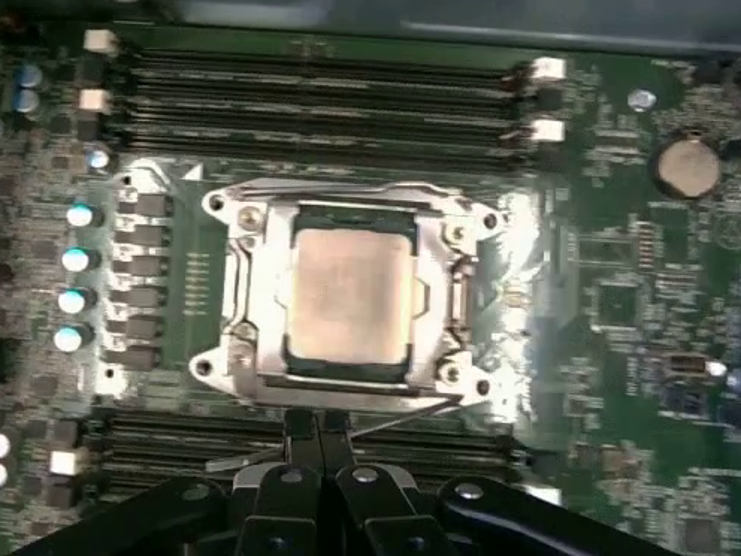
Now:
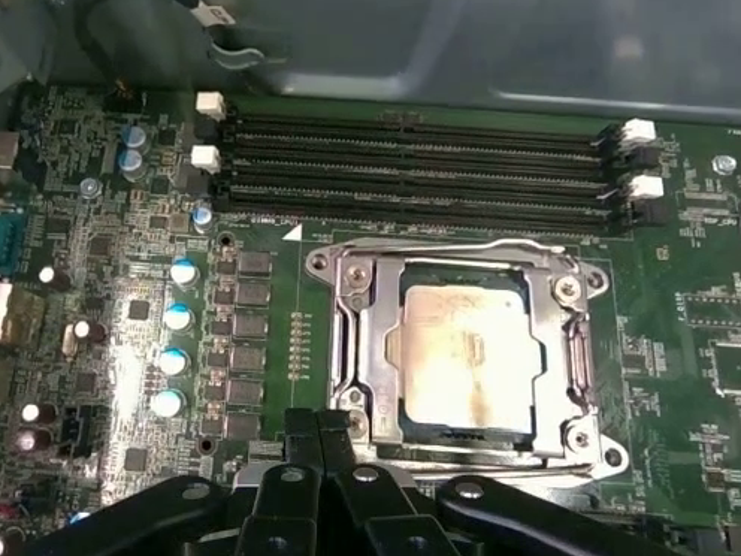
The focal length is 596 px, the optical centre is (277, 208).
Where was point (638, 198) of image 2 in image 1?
[537, 142]
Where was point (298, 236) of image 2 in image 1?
[197, 176]
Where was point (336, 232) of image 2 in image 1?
[236, 172]
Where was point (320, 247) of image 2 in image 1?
[218, 187]
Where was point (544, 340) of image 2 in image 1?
[429, 281]
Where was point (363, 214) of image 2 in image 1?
[264, 153]
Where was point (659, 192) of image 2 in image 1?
[559, 136]
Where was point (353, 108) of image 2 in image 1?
[257, 39]
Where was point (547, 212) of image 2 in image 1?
[449, 152]
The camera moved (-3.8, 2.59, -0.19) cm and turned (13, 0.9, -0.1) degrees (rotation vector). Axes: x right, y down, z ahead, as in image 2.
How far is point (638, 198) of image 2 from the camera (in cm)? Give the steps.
In image 1: (537, 142)
Lens distortion: small
Corrected for the turn = (537, 142) rotated by (-13, -0.9, 0.1) degrees = (526, 278)
Shift in x = 526 - 638 = -112 px
Pixels from centre = 526 - 277 = 249 px
Depth = (focal length * move right - pixels from centre * move ahead) / shift = (596 * (-3.8) - 249 * (-0.19)) / (-112) = (-2264.8 - (-47.31)) / (-112) = -2217.49 / (-112) = 19.8 cm
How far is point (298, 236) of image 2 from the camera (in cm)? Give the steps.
In image 1: (197, 176)
Lens distortion: small
Corrected for the turn = (197, 176) rotated by (-13, -0.9, 0.1) degrees = (186, 312)
Shift in x = 186 - 298 = -112 px
Pixels from centre = 186 - 277 = -91 px
Depth = (focal length * move right - pixels from centre * move ahead) / shift = (596 * (-3.8) - (-91) * (-0.19)) / (-112) = (-2264.8 - 17.29) / (-112) = -2282.09 / (-112) = 20.4 cm
